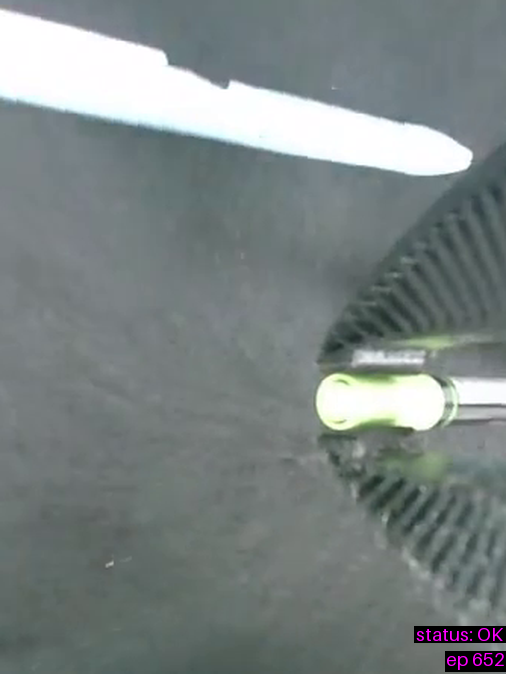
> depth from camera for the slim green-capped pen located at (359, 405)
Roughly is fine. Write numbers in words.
Thirteen centimetres
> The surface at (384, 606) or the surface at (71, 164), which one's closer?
The surface at (71, 164)
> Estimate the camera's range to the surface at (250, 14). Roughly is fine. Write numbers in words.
Sixteen centimetres
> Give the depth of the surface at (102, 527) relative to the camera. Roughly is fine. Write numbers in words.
Fifteen centimetres
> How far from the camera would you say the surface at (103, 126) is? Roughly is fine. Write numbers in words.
Fifteen centimetres
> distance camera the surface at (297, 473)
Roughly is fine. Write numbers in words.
Seventeen centimetres
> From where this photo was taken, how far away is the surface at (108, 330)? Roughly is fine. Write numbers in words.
Fifteen centimetres
